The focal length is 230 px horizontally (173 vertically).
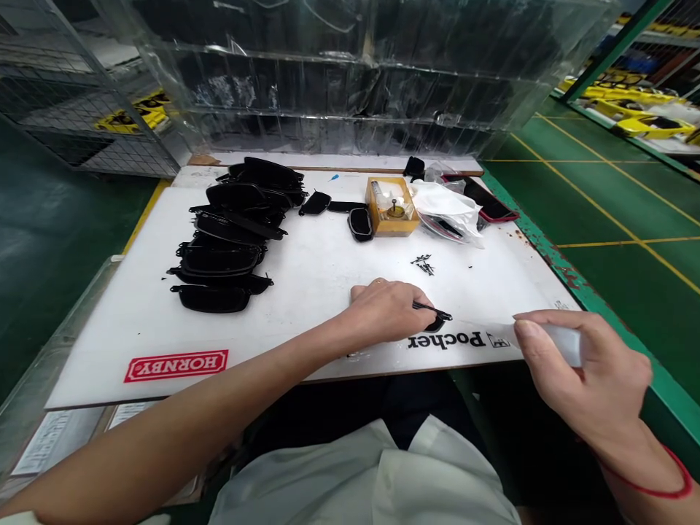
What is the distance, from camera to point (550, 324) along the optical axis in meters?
0.16

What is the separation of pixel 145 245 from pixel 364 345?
325mm

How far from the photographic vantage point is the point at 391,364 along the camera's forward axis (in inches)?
9.62

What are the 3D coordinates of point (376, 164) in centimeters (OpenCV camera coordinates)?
(5.9, -27.7, 47.9)

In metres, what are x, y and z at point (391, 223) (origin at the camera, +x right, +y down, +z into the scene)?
(0.059, -0.073, 0.315)

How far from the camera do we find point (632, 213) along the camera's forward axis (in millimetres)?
488

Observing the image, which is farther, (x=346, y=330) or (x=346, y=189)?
(x=346, y=189)

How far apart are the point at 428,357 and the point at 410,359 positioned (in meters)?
0.02

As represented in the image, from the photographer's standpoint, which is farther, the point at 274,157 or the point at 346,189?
the point at 274,157

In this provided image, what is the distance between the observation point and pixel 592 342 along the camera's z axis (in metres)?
0.15

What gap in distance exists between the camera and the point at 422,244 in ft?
1.15

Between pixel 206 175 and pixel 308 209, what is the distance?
21.6 cm

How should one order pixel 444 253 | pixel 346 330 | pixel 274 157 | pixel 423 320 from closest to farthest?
pixel 346 330, pixel 423 320, pixel 444 253, pixel 274 157

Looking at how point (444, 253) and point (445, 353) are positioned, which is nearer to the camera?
point (445, 353)

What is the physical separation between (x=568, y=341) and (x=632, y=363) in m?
0.03

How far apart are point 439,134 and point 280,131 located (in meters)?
0.32

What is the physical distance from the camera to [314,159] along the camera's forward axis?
18.43 inches

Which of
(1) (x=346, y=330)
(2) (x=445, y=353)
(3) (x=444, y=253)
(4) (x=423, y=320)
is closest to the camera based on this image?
(1) (x=346, y=330)

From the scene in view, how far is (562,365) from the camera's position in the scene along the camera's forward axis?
151 millimetres

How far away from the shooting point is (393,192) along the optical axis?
36.6 centimetres

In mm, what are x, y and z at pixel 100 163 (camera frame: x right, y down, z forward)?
(-1400, -739, 1296)

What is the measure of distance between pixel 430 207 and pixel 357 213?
0.11 meters

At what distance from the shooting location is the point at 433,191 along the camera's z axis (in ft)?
1.16
